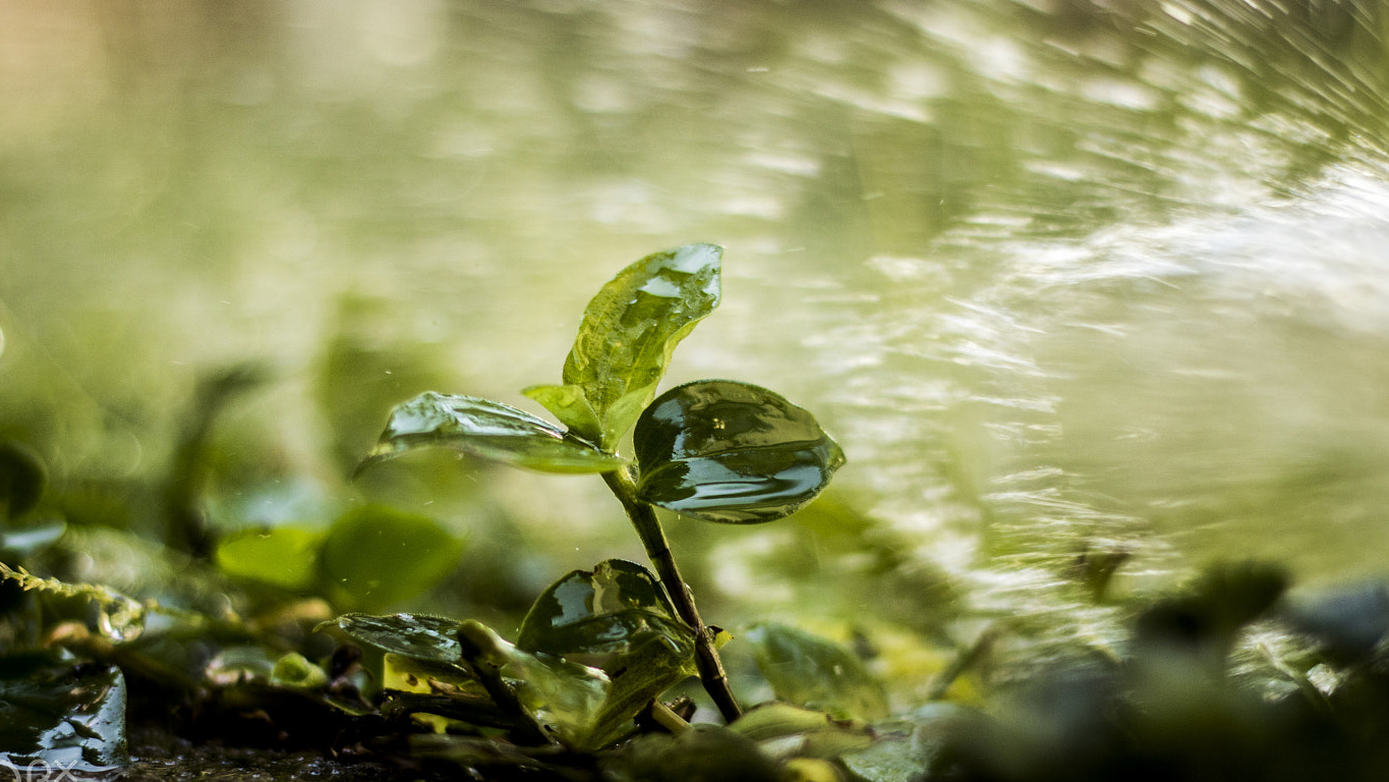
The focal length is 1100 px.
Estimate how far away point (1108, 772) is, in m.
0.129
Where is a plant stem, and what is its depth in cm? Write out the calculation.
Pixel: (676, 589)
Opposite edges: (620, 471), (734, 720)
Span in pixels = √((734 - 620)² + (720 - 471)²) = 274 px
Physical span ≈ 4.1 cm
Distance = focal length · physical span / span in pixels = 1100 · 4.1 / 274 = 16.5 cm
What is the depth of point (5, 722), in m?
0.187
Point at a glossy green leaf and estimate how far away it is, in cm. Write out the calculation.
Pixel: (486, 434)
Opposite edges: (389, 421), (623, 463)
Span in pixels = √((623 - 389)² + (463 - 421)²) = 238 px
Physical span ≈ 3.0 cm
Distance = focal length · physical span / span in pixels = 1100 · 3.0 / 238 = 13.9 cm
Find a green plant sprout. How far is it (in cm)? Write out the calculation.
Pixel: (669, 431)
Opposite edges: (427, 392), (818, 493)
Span in pixels = √((818 - 427)² + (493 - 392)²) = 404 px
Physical span ≈ 5.9 cm
Distance = focal length · physical span / span in pixels = 1100 · 5.9 / 404 = 16.1 cm
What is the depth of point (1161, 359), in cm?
19.3
